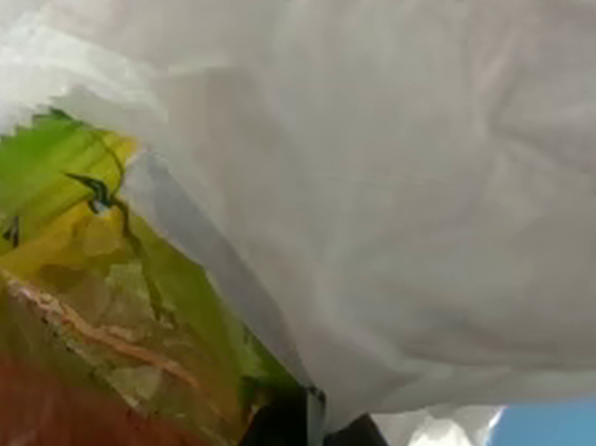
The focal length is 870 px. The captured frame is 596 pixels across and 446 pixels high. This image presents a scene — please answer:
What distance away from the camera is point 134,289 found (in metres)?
0.11

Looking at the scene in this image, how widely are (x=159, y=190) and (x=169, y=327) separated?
0.02 metres

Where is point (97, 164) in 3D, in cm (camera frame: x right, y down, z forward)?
(-2.6, -0.8, 11.2)

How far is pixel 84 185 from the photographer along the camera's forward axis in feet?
0.36

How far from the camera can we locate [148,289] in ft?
0.35

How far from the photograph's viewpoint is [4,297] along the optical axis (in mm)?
103

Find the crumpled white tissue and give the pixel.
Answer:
(458,116)

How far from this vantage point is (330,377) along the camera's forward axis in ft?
0.36

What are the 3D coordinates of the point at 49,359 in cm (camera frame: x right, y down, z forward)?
(-2.9, 1.6, 10.3)

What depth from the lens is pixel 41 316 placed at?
0.339ft

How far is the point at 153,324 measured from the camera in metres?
0.11

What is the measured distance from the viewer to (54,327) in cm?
10.3
